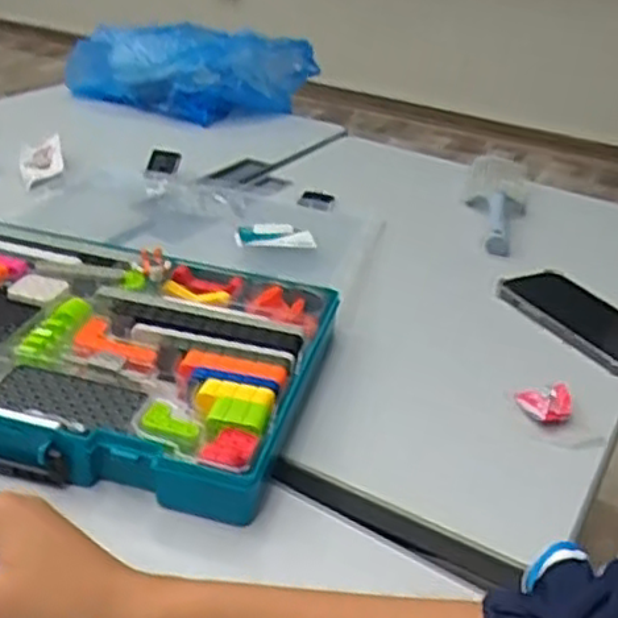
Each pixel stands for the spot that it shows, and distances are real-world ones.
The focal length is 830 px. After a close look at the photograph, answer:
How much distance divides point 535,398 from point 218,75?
739mm

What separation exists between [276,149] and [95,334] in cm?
63.7

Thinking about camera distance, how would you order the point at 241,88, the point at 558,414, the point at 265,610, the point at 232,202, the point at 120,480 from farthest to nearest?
1. the point at 241,88
2. the point at 232,202
3. the point at 558,414
4. the point at 120,480
5. the point at 265,610

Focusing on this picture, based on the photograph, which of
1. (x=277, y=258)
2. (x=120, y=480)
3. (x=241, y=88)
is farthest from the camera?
(x=241, y=88)

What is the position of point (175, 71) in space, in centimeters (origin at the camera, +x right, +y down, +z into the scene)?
(-18.8, -33.6, 116.5)

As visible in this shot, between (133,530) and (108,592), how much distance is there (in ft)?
0.341

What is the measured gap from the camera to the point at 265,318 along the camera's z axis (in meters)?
0.648

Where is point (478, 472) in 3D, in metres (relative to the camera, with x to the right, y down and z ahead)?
(0.211, 0.203, 1.041)

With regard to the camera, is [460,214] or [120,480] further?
[460,214]

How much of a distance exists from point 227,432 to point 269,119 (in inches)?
30.15

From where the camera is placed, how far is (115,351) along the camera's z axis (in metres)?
0.585

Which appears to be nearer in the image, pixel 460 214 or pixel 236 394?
pixel 236 394

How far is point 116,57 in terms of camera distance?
118.5 cm

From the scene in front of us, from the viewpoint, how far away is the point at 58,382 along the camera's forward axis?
1.818ft

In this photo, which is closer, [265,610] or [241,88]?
[265,610]

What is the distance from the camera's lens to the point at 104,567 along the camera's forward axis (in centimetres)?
39.9

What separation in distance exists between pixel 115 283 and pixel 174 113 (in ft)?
1.913

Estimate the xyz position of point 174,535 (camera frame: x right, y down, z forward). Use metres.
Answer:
(-0.081, 0.136, 0.497)

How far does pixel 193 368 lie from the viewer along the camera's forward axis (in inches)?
22.84

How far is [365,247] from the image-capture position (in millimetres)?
884

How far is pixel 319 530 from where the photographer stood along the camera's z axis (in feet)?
1.685

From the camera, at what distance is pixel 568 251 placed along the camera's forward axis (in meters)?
1.058

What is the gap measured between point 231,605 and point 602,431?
347 mm
